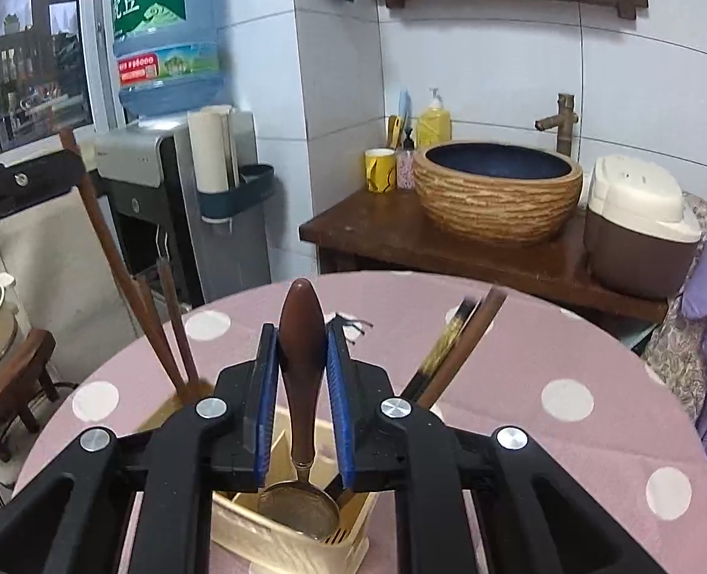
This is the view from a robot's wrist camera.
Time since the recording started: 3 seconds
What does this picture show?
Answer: A black gripper holds a wooden-handled ladle over a cream-colored utensil holder on a round table, with a washbasin and a water dispenser in the background.
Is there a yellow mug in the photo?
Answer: Yes, there is a yellow mug next to the washbasin.
How far off is the spot at pixel (525,403) from whoever took this picture?
Answer: 39.7 centimeters
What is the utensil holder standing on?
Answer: It is standing on a round table covered with a pink cloth with white dots.
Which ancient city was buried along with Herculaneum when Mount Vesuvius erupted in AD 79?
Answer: Pompeii was buried in that eruption.
In this picture, how far from the camera is the spot at pixel (411,428)?
Answer: 7.7 centimeters
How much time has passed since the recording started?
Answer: 3 seconds have passed since the recording started.
